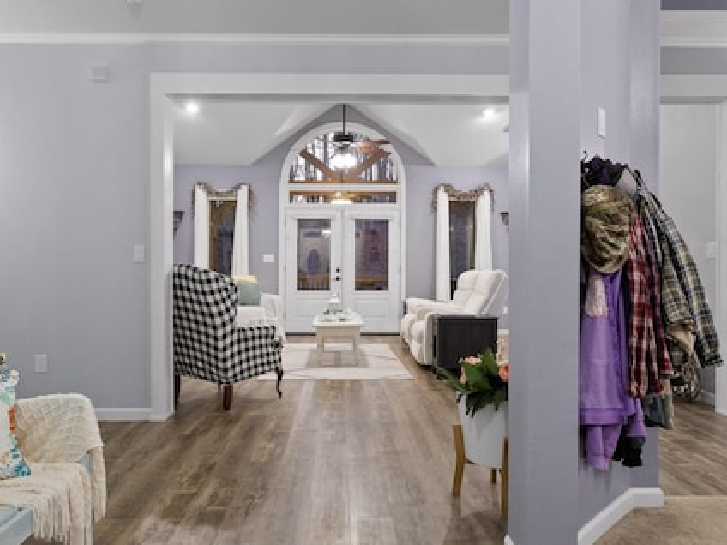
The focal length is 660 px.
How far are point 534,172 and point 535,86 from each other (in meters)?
0.27

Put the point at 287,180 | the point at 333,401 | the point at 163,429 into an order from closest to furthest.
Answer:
the point at 163,429 → the point at 333,401 → the point at 287,180

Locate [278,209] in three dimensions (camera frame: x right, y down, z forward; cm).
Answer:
(-124, -91, 958)

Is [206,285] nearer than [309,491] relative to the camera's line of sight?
No

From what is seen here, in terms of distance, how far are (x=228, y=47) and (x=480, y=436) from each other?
3039 mm

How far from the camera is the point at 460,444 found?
9.45ft

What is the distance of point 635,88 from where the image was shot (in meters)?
2.83

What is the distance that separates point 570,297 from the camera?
6.96 feet

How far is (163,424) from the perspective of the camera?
13.8 ft

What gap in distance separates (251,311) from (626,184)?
181 inches

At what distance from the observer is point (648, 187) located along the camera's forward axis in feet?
9.12

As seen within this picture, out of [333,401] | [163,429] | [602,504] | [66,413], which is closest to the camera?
[66,413]

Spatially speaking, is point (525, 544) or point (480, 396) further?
point (480, 396)

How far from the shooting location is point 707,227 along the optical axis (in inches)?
190

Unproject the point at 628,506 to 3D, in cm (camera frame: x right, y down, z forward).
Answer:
(109, 97, 276)

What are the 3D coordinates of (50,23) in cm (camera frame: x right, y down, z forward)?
(-196, -156, 408)

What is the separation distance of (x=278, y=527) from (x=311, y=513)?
182mm

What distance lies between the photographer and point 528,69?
6.97ft

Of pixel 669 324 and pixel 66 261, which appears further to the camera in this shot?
pixel 66 261

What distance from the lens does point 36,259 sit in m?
4.31

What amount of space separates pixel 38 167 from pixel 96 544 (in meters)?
2.83

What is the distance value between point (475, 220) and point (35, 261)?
6.61 m

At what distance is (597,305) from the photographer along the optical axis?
2175mm
